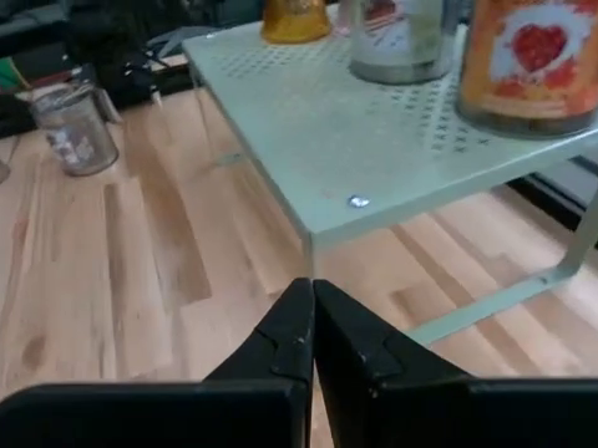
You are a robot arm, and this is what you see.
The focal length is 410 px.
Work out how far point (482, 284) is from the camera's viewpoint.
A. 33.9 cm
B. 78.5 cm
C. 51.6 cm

A

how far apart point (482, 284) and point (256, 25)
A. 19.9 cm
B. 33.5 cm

B

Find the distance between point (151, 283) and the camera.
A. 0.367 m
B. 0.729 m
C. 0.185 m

A

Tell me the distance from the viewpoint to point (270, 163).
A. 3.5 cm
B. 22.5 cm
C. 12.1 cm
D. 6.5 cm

B

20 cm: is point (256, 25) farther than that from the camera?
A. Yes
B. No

A

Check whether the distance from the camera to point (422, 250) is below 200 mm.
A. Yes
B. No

B

